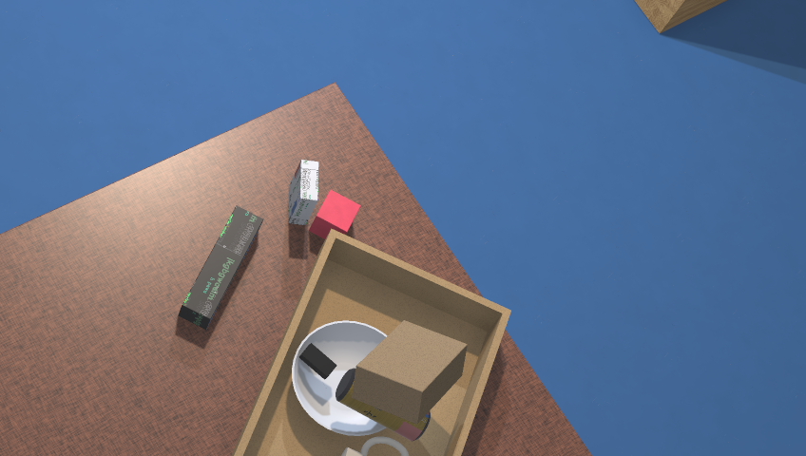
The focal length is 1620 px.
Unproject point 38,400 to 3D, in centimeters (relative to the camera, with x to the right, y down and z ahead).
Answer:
(-51.1, 24.2, 227.0)

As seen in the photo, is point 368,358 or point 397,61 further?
point 397,61

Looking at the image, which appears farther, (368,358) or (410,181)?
(410,181)

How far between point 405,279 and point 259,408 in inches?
12.93

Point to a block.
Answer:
(317, 361)

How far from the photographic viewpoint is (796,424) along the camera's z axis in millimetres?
3698

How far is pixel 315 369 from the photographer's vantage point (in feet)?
7.74

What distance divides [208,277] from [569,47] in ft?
6.02

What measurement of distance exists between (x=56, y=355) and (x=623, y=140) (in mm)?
1950

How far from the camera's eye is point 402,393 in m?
2.24

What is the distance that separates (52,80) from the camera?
3557 millimetres

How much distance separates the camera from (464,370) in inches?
97.30

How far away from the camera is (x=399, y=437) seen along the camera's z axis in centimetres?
239.3

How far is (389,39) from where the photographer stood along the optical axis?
3854 millimetres

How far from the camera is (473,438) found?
7.969 ft

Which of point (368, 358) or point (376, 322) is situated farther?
point (376, 322)

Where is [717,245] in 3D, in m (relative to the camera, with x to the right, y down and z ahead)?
(0.747, 0.042, 3.855)

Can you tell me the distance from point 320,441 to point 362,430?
63 millimetres
